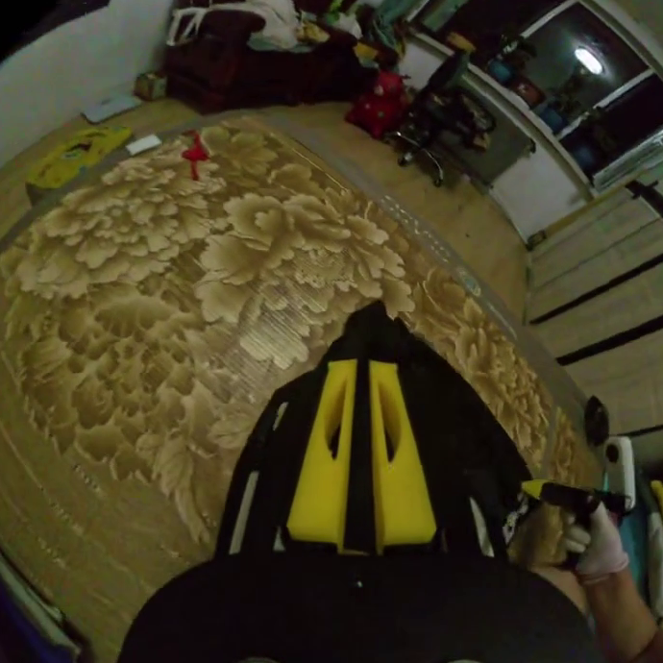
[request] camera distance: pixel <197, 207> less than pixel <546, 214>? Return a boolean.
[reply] true
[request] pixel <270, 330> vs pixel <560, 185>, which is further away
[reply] pixel <560, 185>
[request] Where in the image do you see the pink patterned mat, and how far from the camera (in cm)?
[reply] pink patterned mat not visible
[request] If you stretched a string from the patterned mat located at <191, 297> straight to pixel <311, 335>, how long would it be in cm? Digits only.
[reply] 23.3
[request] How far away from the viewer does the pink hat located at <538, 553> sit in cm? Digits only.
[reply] not found
